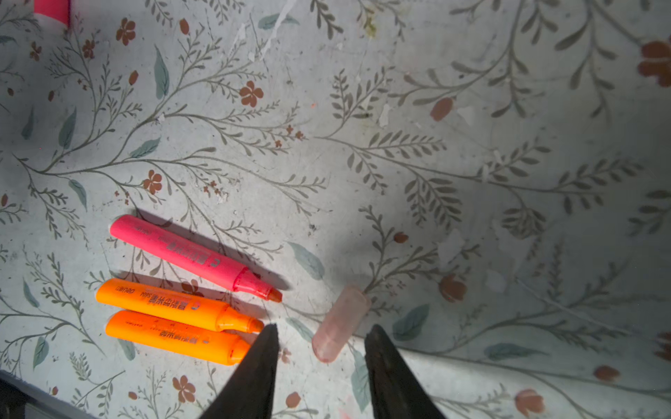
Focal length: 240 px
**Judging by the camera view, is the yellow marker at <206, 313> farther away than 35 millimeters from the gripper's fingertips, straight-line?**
Yes.

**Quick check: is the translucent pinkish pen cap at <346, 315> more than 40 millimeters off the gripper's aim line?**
No.

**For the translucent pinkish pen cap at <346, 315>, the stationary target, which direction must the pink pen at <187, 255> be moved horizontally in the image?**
Right.

